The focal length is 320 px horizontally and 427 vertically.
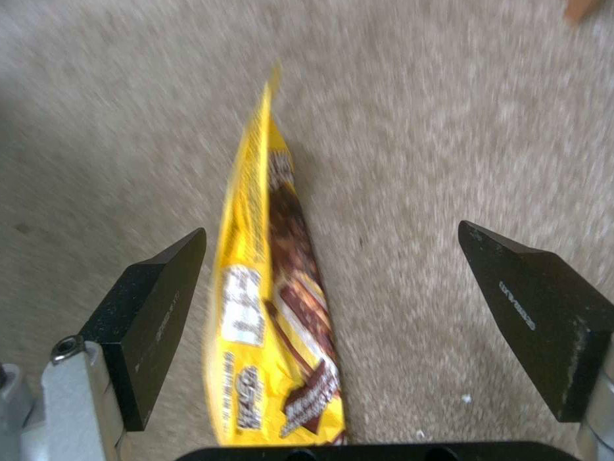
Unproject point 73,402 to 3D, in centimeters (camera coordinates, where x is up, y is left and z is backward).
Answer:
(-2.5, 4.6, -6.3)

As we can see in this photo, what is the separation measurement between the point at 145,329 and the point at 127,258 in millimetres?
165

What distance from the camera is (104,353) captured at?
7.5 cm

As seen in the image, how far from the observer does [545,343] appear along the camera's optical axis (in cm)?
8.6

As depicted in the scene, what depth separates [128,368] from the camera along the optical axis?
0.078 meters

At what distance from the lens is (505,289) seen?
10.3cm

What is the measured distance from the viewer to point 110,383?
7.7cm

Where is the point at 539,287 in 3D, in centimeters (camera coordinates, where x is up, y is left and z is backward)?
(-1.2, -6.5, -8.8)

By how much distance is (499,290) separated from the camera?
10.6 centimetres

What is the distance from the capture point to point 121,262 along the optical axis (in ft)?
0.747

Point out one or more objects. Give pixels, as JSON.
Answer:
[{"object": "yellow wrapper", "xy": [265, 310]}]

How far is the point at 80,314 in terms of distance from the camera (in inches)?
8.72
